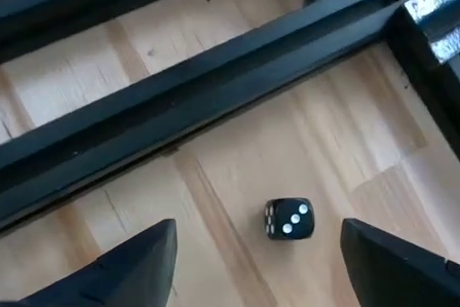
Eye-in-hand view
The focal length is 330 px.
<question>If the tiny black die near x=291, y=220 were mistakenly moved to exactly where the black frame rail near x=207, y=87 is, would it shift to the right or left?
[a] left [b] right</question>
<answer>[a] left</answer>
<question>Which way, right or left in the camera's view, would the tiny black die near x=291, y=220 move if kicked on the side turned toward the black frame rail near x=207, y=87?
[a] left [b] right</question>
<answer>[b] right</answer>
